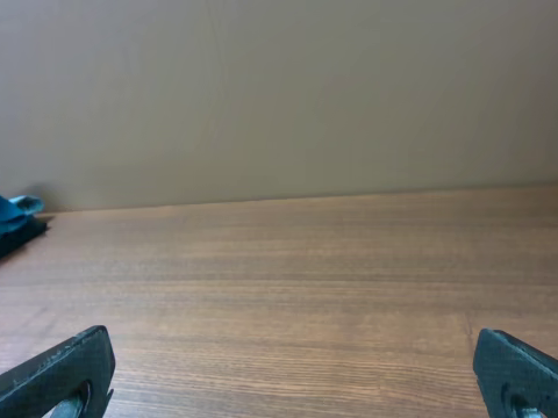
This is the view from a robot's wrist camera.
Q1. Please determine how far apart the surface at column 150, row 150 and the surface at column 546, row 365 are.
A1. Around 68 centimeters, point to point.

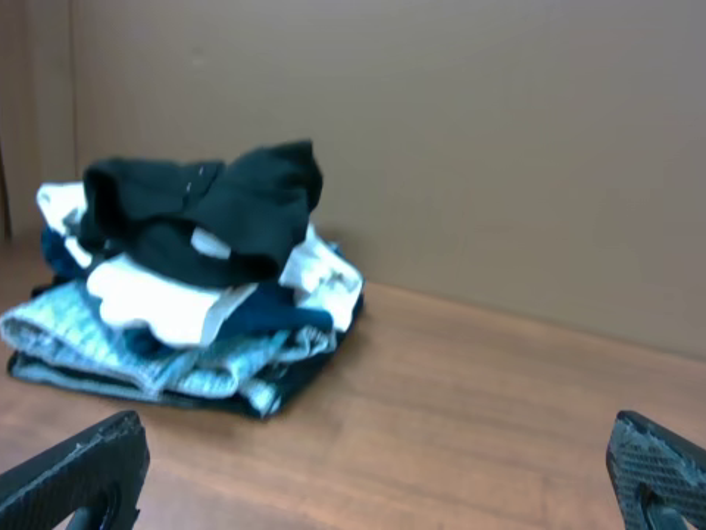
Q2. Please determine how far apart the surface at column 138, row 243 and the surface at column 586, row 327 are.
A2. Around 53 centimeters, point to point.

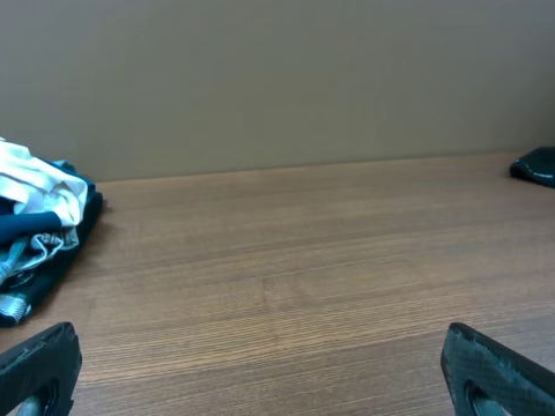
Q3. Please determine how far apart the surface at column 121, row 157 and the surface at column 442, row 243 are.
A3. Around 47 centimeters, point to point.

